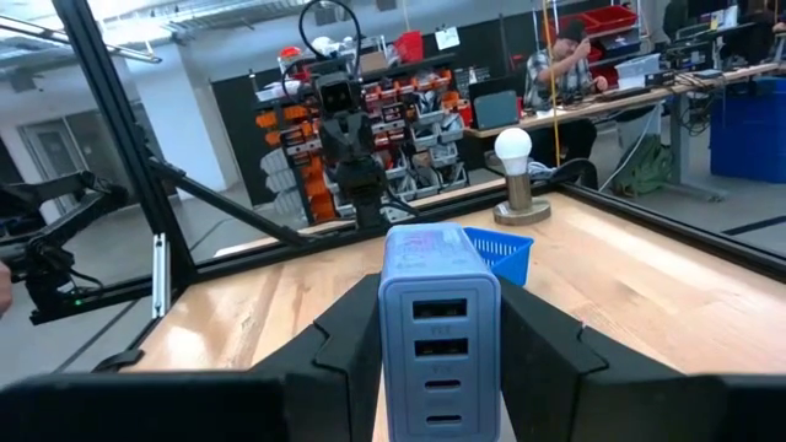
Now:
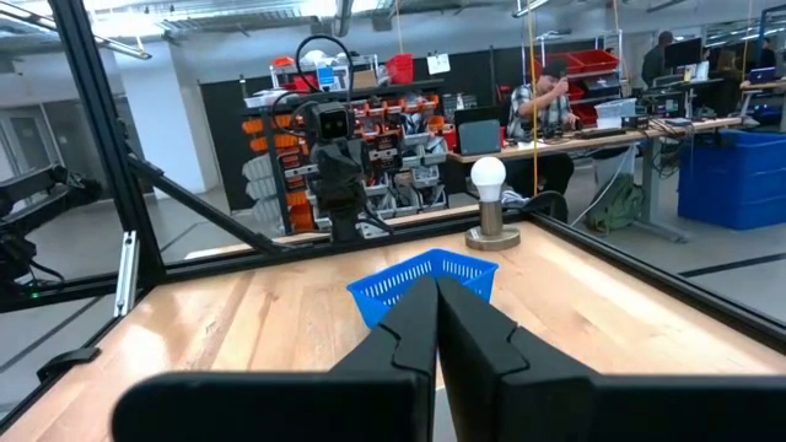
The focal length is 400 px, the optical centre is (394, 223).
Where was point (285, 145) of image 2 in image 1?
[300, 136]
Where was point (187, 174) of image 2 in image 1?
[207, 174]
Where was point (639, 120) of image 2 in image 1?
[664, 77]
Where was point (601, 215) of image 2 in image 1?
[628, 180]
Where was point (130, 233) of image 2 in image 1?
[160, 236]
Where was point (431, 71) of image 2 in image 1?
[440, 47]
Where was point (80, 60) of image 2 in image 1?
[94, 69]
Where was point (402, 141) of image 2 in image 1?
[417, 121]
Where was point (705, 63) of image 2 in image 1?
[733, 7]
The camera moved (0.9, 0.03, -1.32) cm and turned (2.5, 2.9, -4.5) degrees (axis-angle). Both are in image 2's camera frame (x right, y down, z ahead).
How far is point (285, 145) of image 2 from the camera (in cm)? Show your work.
Same point in image 1: (300, 136)
Lens distortion: small
With the camera's turn undone = (300, 136) rotated by (-2.5, -2.9, 4.5) degrees = (286, 145)
Disparity in x = 286 − 285 = 1 px, too small to triangulate
Depth ≈ 239.3 cm
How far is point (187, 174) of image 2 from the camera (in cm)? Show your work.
Same point in image 1: (207, 174)
Lens distortion: small
With the camera's turn undone = (207, 174) rotated by (-2.5, -2.9, 4.5) degrees = (187, 175)
Disparity in y = 175 − 174 = 1 px, too small to triangulate
Depth ≈ 453.2 cm
